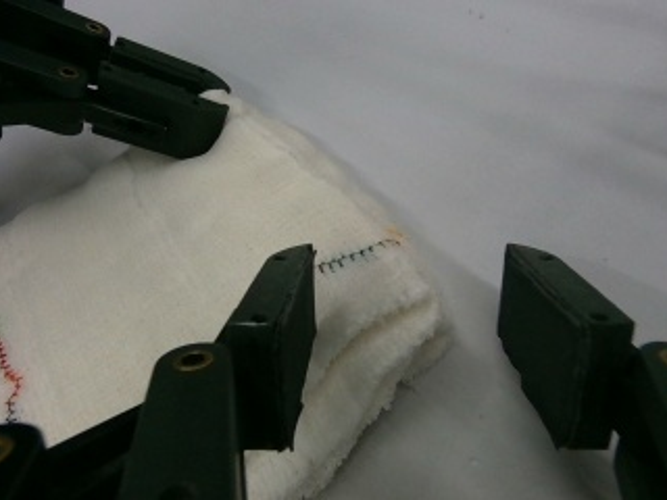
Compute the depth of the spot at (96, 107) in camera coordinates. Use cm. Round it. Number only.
15
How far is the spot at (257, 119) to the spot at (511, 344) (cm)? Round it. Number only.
11
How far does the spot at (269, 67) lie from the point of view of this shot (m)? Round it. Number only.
0.20
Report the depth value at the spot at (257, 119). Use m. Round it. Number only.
0.16
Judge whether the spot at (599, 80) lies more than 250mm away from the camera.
no
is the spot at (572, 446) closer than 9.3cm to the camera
yes
